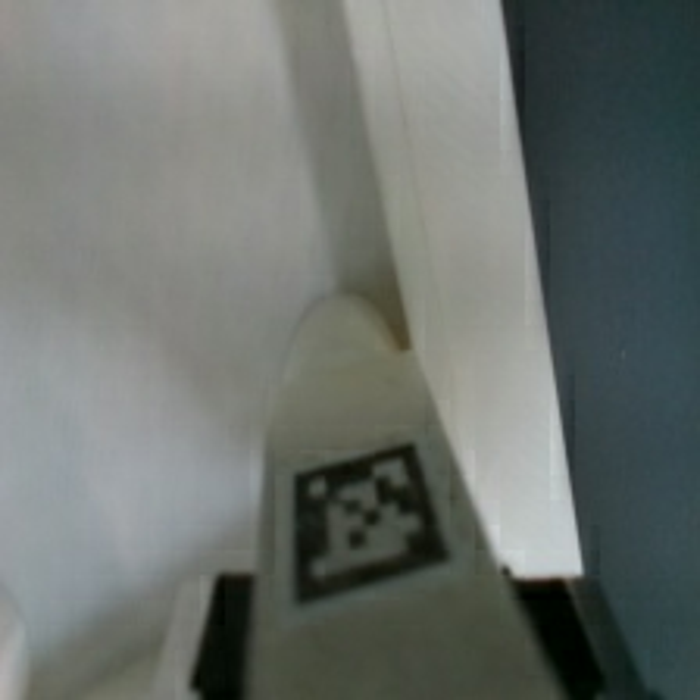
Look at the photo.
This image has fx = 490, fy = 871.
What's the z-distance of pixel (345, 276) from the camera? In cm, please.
About 12.7cm from the camera.
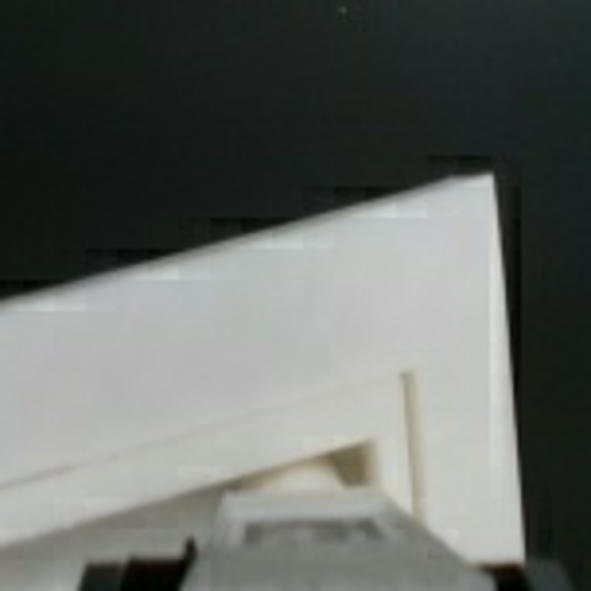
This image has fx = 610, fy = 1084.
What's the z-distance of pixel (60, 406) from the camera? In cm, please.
About 12.5cm from the camera.
